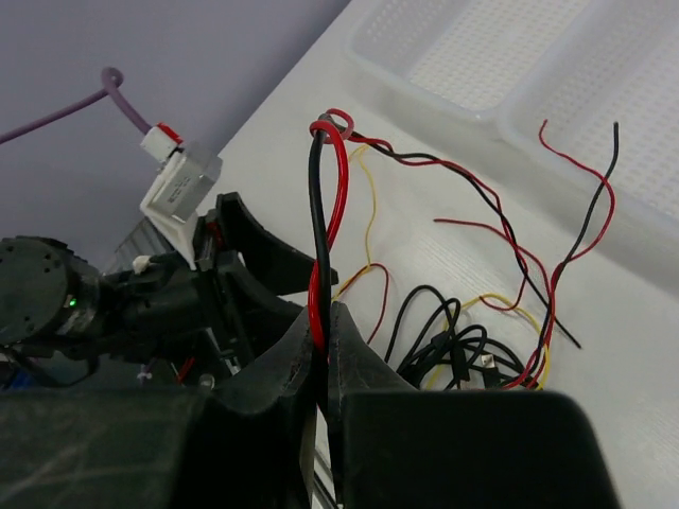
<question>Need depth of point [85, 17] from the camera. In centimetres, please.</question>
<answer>55.8</answer>
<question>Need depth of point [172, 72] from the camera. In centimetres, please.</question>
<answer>66.5</answer>
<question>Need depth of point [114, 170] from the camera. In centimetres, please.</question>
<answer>70.4</answer>
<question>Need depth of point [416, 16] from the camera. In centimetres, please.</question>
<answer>57.2</answer>
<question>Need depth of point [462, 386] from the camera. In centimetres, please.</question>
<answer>40.5</answer>
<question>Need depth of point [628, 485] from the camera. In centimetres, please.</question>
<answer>35.0</answer>
